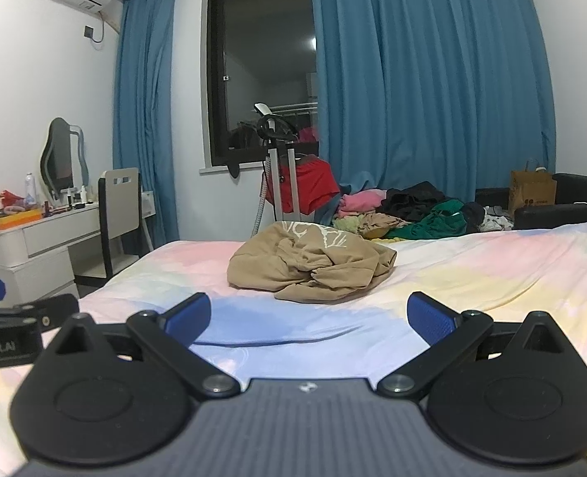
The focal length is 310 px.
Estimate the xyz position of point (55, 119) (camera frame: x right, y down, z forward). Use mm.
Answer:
(-1446, -682, 1325)

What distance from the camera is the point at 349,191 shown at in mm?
1708

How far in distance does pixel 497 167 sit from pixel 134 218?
7.207 feet

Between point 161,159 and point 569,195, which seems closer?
point 569,195

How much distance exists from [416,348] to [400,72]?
66.54 inches

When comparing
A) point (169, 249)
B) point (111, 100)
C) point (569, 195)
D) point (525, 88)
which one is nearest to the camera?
point (169, 249)

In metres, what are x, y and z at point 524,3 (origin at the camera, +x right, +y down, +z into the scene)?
(1.567, -1.602, 1.168)

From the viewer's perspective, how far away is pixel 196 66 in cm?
182.8

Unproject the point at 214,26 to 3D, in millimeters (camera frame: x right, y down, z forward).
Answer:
(-611, -1547, 1825)

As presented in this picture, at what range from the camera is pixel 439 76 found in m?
1.488

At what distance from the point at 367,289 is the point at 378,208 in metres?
1.053

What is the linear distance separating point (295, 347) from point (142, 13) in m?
2.532

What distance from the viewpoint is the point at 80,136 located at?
157.3cm

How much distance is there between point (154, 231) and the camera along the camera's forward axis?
2001mm

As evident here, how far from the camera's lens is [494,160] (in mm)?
1570

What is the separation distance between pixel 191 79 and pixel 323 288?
192.6 centimetres

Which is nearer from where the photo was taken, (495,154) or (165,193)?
(495,154)

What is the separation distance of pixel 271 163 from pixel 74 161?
1340 mm

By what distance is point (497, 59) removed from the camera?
1381 millimetres

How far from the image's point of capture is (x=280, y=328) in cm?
46.4

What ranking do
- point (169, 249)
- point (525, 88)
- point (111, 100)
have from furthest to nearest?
1. point (111, 100)
2. point (525, 88)
3. point (169, 249)

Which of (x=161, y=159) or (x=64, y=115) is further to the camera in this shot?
(x=161, y=159)

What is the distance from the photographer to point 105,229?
132.2cm
